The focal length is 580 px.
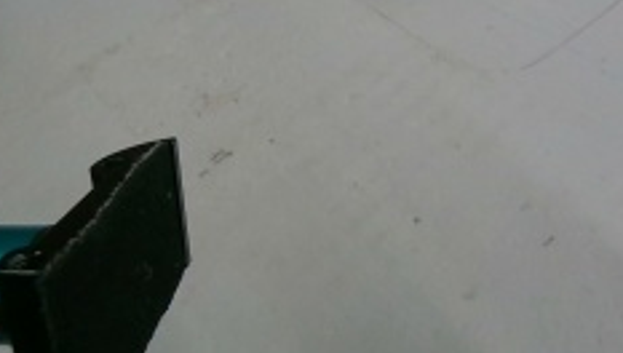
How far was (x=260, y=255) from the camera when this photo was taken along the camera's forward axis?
20.5 centimetres

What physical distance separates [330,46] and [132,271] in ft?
0.626

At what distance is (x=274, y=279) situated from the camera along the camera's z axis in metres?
0.198

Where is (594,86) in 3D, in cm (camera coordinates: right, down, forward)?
(11.0, -3.5, 21.5)

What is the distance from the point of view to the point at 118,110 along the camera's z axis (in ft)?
0.857

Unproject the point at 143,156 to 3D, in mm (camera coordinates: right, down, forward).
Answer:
(-25, -3, 88)

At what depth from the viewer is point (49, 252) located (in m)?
0.069

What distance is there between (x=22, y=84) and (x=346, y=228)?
0.181 meters

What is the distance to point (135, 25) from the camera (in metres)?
0.295

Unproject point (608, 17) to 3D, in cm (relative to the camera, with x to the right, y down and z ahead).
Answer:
(12.6, -6.7, 23.4)

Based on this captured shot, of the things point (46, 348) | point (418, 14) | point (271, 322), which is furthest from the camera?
point (418, 14)

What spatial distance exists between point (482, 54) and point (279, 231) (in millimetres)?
112

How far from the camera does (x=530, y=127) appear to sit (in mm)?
211

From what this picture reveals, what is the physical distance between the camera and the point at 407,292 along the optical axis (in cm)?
18.5

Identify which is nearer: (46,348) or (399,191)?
(46,348)

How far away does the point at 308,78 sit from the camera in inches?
9.78

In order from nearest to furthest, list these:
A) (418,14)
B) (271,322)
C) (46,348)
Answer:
(46,348), (271,322), (418,14)

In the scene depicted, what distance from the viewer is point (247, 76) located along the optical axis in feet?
0.844

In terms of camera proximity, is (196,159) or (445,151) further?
(196,159)

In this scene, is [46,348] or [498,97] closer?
[46,348]

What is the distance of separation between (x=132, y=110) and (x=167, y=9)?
0.068 meters

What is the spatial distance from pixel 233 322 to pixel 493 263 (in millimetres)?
86

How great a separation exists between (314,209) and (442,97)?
0.069 meters
